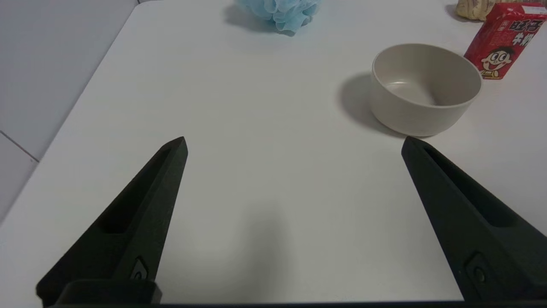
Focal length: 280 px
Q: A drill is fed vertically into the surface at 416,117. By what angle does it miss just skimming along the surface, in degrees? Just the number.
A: 13
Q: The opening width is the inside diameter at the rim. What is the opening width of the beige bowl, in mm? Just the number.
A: 108
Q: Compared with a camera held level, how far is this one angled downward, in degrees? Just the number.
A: 52
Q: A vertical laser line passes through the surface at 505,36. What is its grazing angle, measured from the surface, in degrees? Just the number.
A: 3
